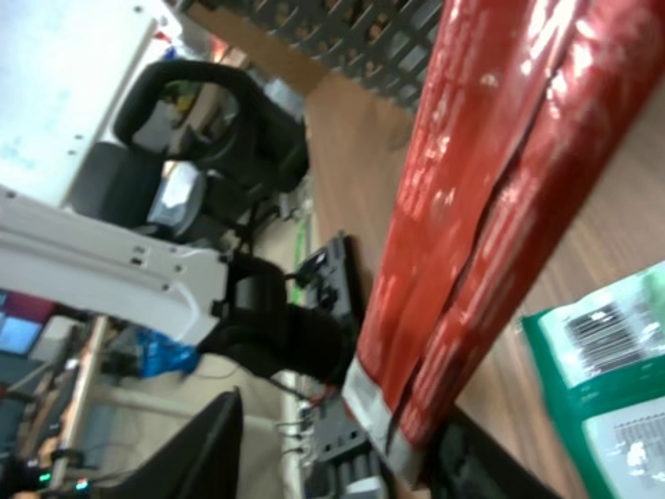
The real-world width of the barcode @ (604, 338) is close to 28 millimetres.
